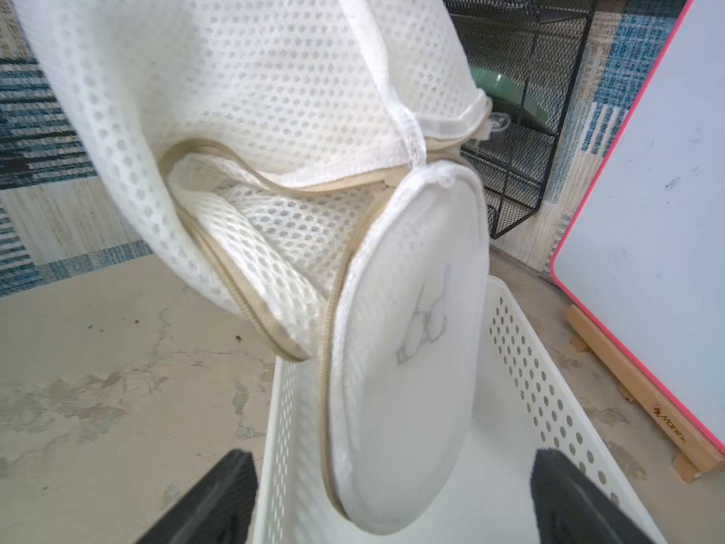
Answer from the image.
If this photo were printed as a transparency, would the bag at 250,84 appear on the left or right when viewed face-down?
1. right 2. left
1

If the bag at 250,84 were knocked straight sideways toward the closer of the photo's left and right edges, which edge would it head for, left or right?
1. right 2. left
2

